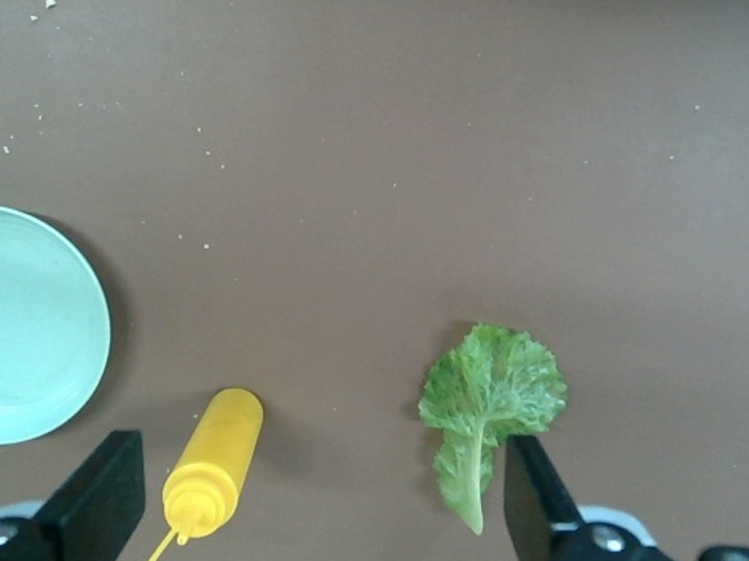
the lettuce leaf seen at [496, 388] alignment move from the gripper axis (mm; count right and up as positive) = (119, -118)
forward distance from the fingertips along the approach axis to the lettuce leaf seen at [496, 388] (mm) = 339
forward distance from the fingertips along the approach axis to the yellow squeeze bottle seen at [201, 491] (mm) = 206
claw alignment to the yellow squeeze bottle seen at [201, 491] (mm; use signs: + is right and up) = (-93, -132)
